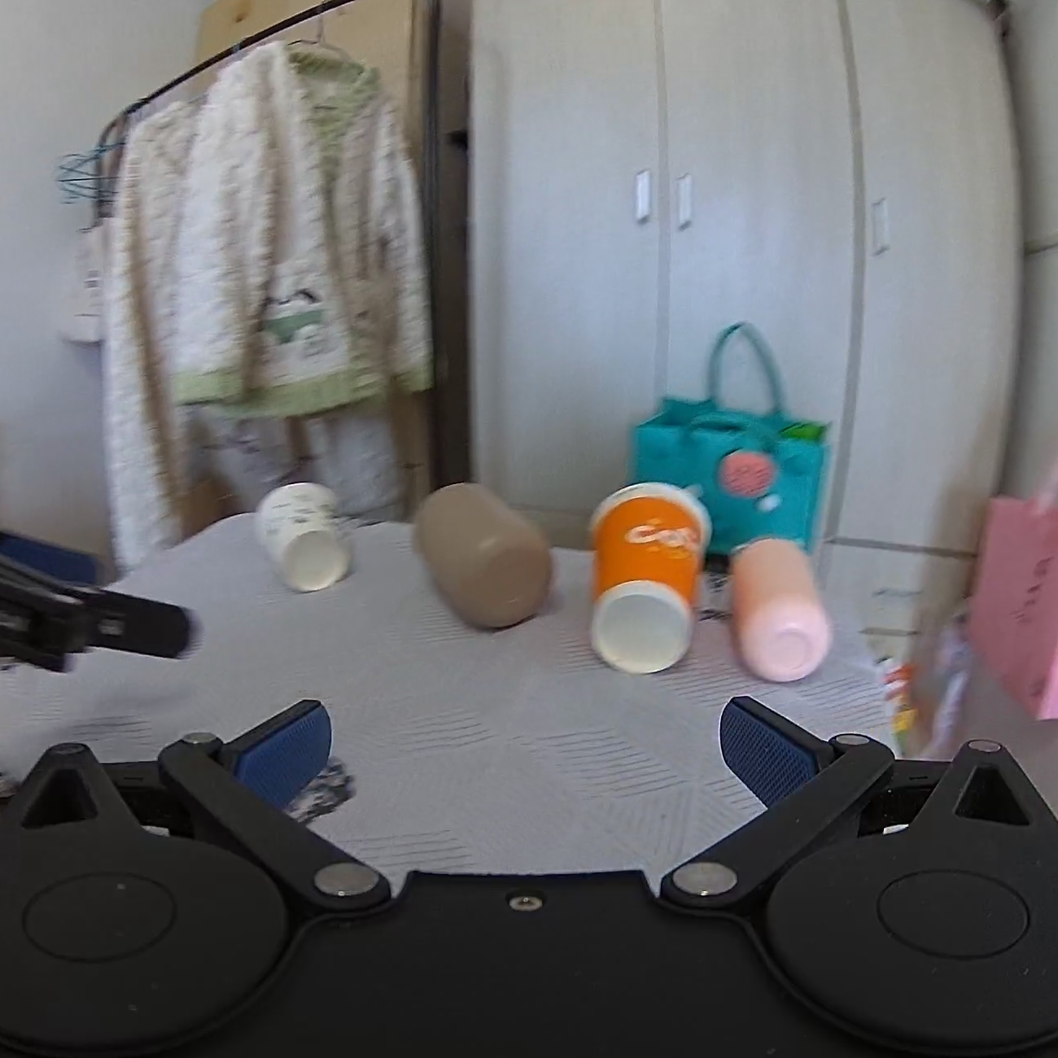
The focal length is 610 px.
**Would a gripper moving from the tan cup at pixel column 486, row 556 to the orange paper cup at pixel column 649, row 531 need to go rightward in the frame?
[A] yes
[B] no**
[A] yes

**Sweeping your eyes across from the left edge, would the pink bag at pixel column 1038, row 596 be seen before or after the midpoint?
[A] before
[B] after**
[B] after

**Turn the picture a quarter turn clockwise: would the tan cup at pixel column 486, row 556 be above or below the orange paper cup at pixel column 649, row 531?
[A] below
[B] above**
[B] above

